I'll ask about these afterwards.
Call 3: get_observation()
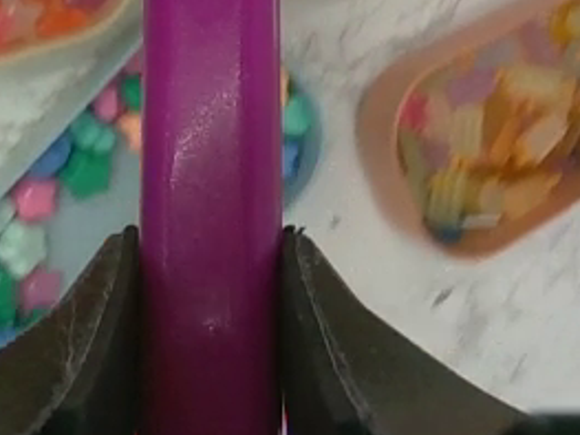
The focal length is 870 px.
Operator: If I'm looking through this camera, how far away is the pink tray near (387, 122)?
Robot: Depth: 402mm.
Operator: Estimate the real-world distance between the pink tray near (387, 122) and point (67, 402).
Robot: It comes to 334mm.
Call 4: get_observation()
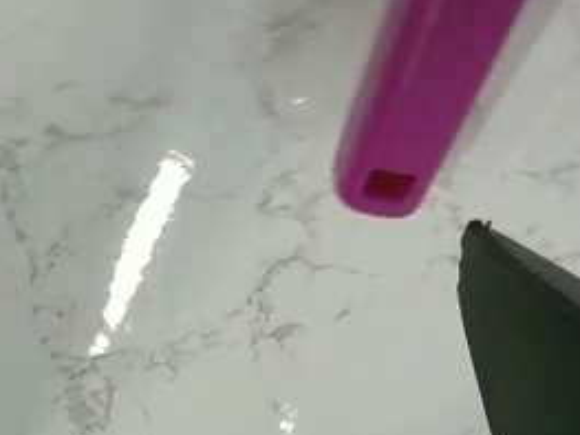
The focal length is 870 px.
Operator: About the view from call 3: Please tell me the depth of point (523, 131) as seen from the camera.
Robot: 457mm or so.
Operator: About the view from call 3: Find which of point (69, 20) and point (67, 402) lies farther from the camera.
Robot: Point (69, 20) is deeper.
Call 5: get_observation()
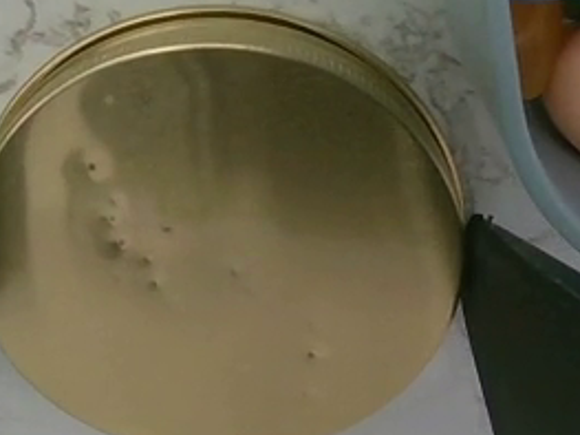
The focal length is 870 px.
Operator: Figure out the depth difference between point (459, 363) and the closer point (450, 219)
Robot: 34mm more distance.
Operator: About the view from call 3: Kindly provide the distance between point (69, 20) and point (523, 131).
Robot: About 242mm.
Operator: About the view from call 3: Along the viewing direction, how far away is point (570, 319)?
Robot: Looks like 522mm.
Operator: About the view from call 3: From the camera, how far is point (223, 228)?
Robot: Point (223, 228) sits about 134mm away.
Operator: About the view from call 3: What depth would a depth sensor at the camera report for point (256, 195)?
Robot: Looks like 136mm.
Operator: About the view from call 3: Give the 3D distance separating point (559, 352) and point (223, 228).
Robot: Roughly 430mm in a straight line.
